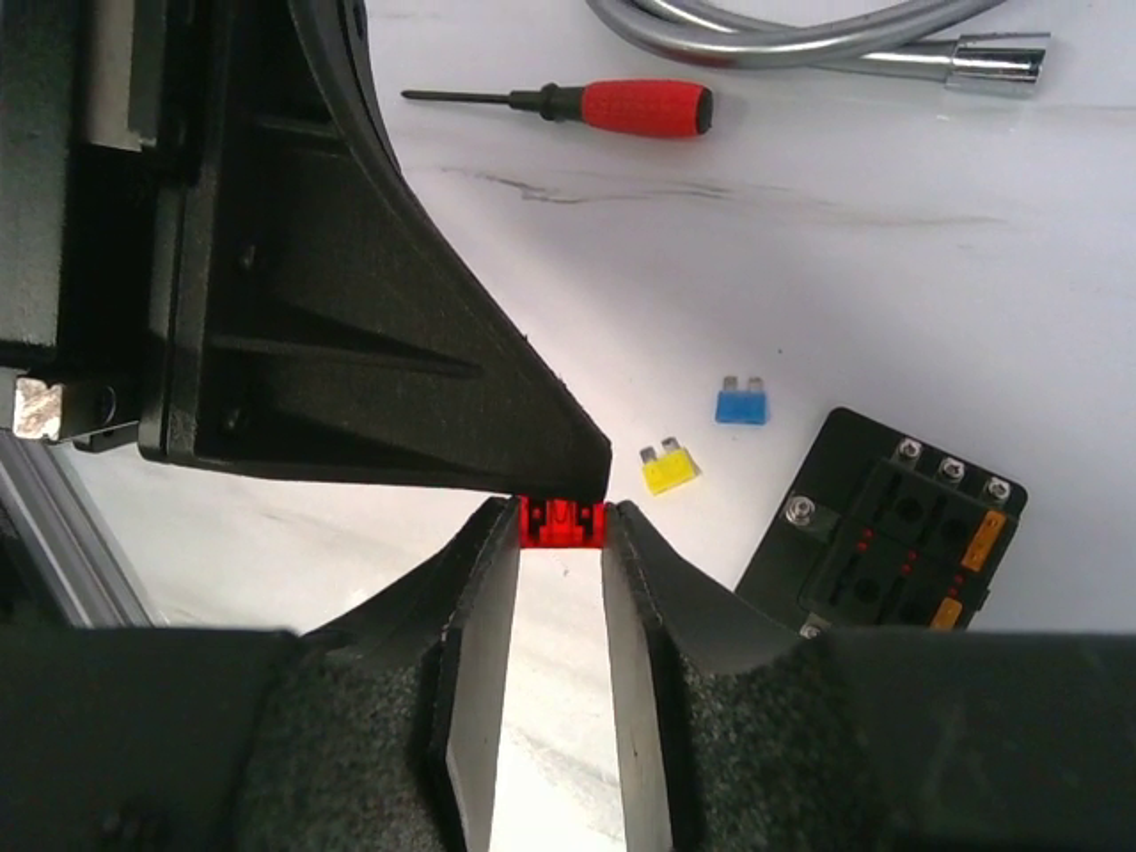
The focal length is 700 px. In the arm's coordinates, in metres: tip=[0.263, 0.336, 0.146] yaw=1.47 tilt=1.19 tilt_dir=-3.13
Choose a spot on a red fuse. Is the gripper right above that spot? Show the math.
Red fuse: pixel (551, 522)
Where the gripper would land: (546, 514)
Offset right in the image ≈ 0.002 m
Offset up in the image ≈ -0.002 m
Image right, in the arm's axes = (cos(yaw), sin(yaw)) = (cos(1.47), sin(1.47)) = (0.101, 0.995)
Image up, in the arm's axes = (-sin(yaw), cos(yaw)) = (-0.995, 0.101)
Move = offset right × image right + offset up × image up = 0.002 × (0.101, 0.995) + (-0.002) × (-0.995, 0.101) = (0.002, 0.002) m
Target = tip + move = (0.263, 0.336) + (0.002, 0.002) = (0.265, 0.338) m
Distance to move = √(0.002² + 0.002²) = 0.003 m
Lined up (within 0.02 m)? 0.003 < 0.02, so yes
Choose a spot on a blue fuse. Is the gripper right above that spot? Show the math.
Blue fuse: pixel (739, 407)
Where the gripper would land: (546, 514)
Offset right in the image ≈ 0.036 m
Offset up in the image ≈ 0.061 m
Image right, in the arm's axes = (cos(yaw), sin(yaw)) = (cos(1.47), sin(1.47)) = (0.101, 0.995)
Image up, in the arm's axes = (-sin(yaw), cos(yaw)) = (-0.995, 0.101)
Move = offset right × image right + offset up × image up = 0.036 × (0.101, 0.995) + 0.061 × (-0.995, 0.101) = (-0.057, 0.042) m
Target = tip + move = (0.263, 0.336) + (-0.057, 0.042) = (0.206, 0.378) m
Distance to move = √((-0.057)² + 0.042²) = 0.071 m
Lined up (within 0.02 m)? 0.071 ≥ 0.02, so no
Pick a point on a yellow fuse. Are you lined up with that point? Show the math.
Yellow fuse: pixel (671, 469)
Where the gripper would land: (546, 514)
Offset right in the image ≈ 0.009 m
Offset up in the image ≈ 0.038 m
Image right, in the arm's axes = (cos(yaw), sin(yaw)) = (cos(1.47), sin(1.47)) = (0.101, 0.995)
Image up, in the arm's axes = (-sin(yaw), cos(yaw)) = (-0.995, 0.101)
Move = offset right × image right + offset up × image up = 0.009 × (0.101, 0.995) + 0.038 × (-0.995, 0.101) = (-0.037, 0.013) m
Target = tip + move = (0.263, 0.336) + (-0.037, 0.013) = (0.226, 0.349) m
Distance to move = √((-0.037)² + 0.013²) = 0.039 m
Lined up (within 0.02 m)? 0.039 ≥ 0.02, so no
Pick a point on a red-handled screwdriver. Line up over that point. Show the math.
Red-handled screwdriver: pixel (645, 107)
Where the gripper would land: (546, 514)
Offset right in the image ≈ 0.009 m
Offset up in the image ≈ 0.191 m
Image right, in the arm's axes = (cos(yaw), sin(yaw)) = (cos(1.47), sin(1.47)) = (0.101, 0.995)
Image up, in the arm's axes = (-sin(yaw), cos(yaw)) = (-0.995, 0.101)
Move = offset right × image right + offset up × image up = 0.009 × (0.101, 0.995) + 0.191 × (-0.995, 0.101) = (-0.189, 0.028) m
Target = tip + move = (0.263, 0.336) + (-0.189, 0.028) = (0.074, 0.364) m
Distance to move = √((-0.189)² + 0.028²) = 0.191 m
Lined up already (within 0.02 m)? 0.191 ≥ 0.02, so no
